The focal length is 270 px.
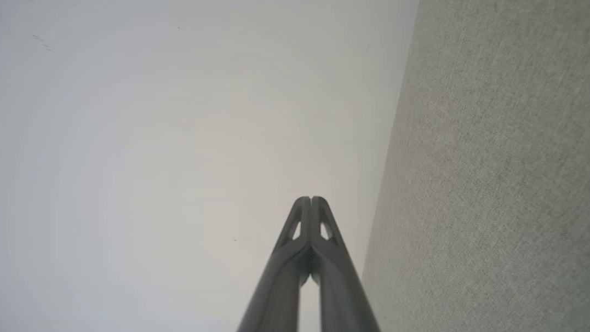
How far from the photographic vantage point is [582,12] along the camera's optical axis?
0.352 ft

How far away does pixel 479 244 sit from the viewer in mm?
181

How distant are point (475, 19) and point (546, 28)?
2.71 inches

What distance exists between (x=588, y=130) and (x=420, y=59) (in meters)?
0.201

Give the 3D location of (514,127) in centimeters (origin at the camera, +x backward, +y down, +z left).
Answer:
(-14.9, -2.2, -12.9)

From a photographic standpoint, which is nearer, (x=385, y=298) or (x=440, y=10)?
(x=440, y=10)

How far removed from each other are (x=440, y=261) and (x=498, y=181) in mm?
101

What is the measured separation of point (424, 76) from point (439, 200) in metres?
0.129

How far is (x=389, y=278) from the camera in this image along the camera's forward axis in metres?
0.361

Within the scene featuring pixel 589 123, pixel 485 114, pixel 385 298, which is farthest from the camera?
pixel 385 298

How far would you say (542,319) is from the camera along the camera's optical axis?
0.132 metres

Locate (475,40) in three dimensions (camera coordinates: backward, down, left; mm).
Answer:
(-186, -92, -132)

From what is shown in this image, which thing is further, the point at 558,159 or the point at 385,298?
the point at 385,298

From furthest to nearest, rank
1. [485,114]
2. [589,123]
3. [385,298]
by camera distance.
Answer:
[385,298], [485,114], [589,123]

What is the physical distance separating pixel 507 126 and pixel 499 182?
0.035 m

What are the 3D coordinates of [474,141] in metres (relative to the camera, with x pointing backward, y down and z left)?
(-0.185, -0.017, -0.129)

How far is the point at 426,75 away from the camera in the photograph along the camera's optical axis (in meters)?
0.266

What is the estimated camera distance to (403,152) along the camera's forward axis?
322 millimetres

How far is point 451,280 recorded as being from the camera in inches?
8.42

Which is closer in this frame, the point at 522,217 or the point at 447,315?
the point at 522,217

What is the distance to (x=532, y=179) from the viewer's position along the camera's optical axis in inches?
5.39

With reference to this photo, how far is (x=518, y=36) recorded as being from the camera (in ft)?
0.474

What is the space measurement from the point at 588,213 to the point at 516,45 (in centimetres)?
9.9
